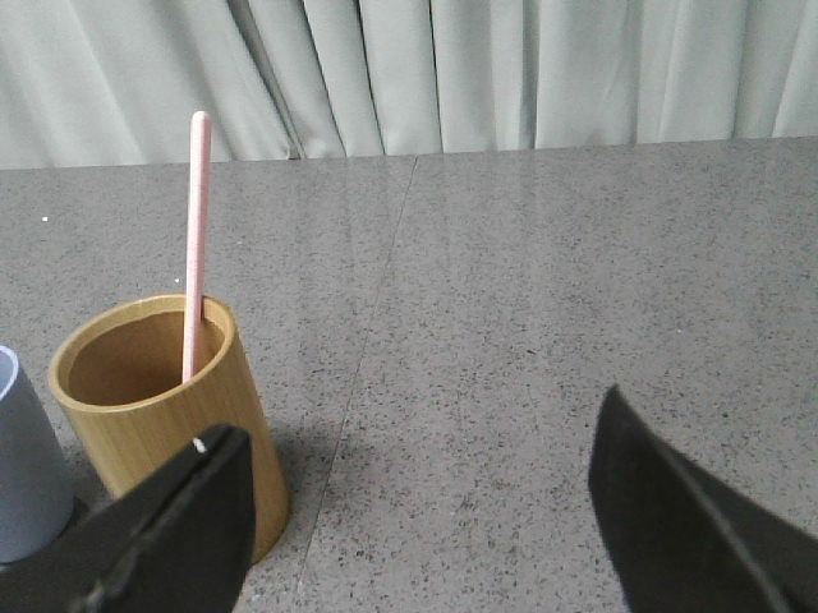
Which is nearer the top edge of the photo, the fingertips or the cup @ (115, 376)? the cup @ (115, 376)
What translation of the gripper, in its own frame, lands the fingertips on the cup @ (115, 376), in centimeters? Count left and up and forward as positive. (+15.0, -8.0, +18.4)
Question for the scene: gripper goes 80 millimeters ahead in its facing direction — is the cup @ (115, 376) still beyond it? yes
